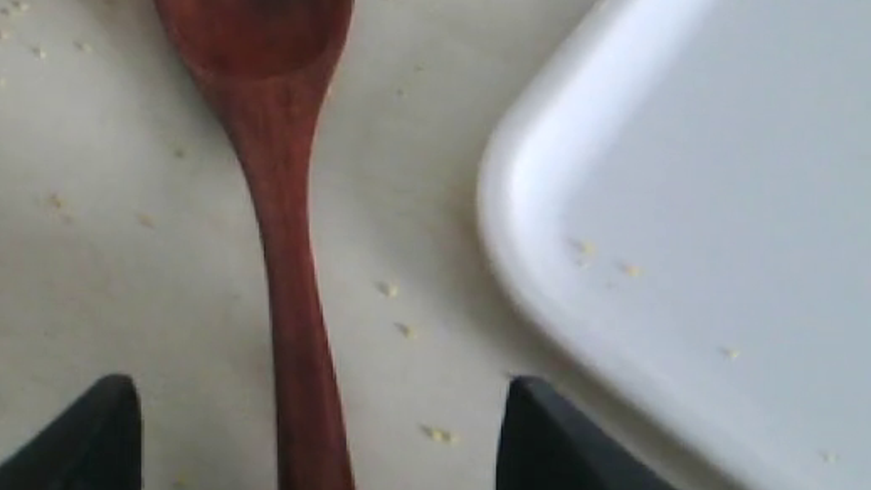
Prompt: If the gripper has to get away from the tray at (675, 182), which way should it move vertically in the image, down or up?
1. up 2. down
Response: 2. down

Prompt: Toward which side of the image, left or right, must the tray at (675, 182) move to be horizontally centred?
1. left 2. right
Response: 1. left

